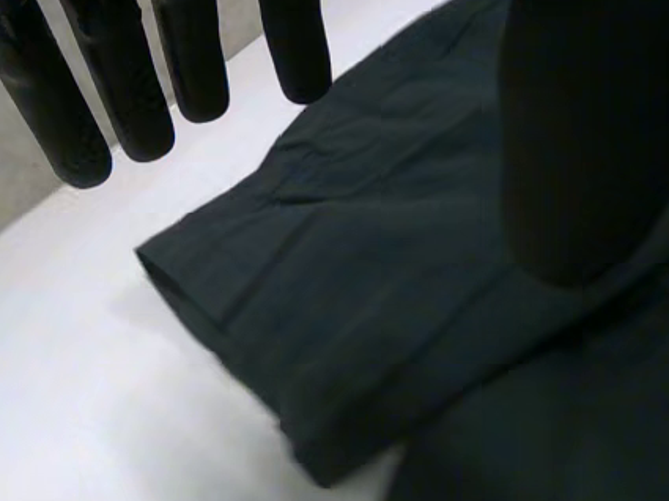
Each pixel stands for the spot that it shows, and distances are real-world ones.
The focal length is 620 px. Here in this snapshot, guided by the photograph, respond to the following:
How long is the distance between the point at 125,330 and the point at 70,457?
0.309ft

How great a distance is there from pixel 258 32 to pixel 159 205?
0.392m

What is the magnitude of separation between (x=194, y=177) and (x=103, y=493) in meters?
0.305

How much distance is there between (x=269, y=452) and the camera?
266mm

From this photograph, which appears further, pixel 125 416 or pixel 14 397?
pixel 14 397

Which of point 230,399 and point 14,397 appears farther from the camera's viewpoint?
point 14,397

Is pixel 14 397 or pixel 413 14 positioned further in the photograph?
pixel 413 14

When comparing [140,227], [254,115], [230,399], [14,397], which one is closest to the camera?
[230,399]

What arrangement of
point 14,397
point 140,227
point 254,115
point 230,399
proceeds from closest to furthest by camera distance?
point 230,399 → point 14,397 → point 140,227 → point 254,115

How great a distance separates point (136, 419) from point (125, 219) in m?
0.253

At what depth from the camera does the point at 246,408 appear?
0.291 meters

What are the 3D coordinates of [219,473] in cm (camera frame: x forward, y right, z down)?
(26.8, -5.1, 9.8)

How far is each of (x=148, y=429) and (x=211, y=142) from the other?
33.5 cm

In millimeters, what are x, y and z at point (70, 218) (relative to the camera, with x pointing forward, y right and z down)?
(595, -264, -32)

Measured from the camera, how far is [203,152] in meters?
0.570

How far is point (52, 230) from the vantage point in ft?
1.936

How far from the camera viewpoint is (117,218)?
53.8cm

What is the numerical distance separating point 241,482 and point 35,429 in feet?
0.531

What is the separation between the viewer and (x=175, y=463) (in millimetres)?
282

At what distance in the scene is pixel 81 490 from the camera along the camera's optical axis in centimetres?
29.3

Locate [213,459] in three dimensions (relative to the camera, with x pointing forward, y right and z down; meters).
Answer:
(0.275, -0.055, 0.094)

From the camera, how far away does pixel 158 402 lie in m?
0.321

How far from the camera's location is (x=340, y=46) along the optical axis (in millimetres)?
632
